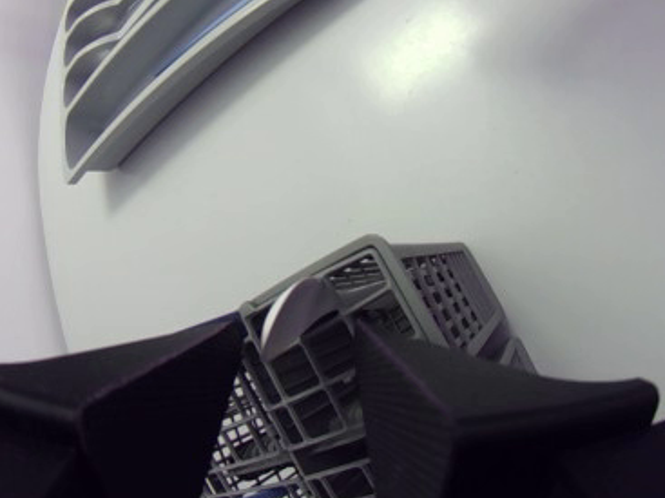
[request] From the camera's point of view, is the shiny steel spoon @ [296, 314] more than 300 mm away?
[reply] no
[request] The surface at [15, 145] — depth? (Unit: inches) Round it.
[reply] 22 in
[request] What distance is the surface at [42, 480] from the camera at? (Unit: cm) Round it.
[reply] 3 cm
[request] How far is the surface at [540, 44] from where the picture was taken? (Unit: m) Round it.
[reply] 0.19 m
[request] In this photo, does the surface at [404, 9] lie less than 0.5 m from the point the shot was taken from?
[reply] yes
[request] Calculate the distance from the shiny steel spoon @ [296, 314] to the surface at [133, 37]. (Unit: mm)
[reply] 341 mm
